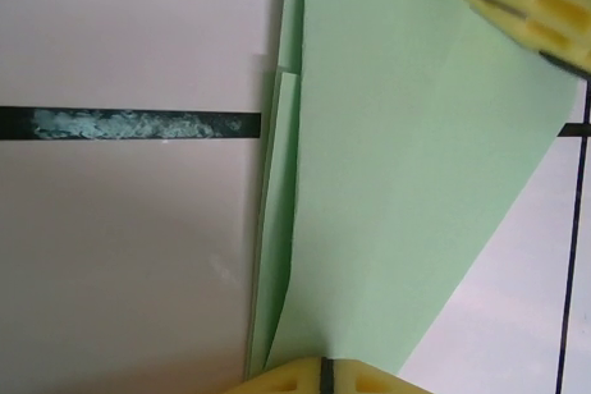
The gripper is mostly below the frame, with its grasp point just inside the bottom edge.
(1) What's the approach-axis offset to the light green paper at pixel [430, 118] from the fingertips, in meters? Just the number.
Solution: 0.034
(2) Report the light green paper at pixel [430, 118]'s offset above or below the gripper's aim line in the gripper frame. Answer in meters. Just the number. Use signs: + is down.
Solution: -0.041
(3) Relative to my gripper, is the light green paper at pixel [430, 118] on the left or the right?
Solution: right
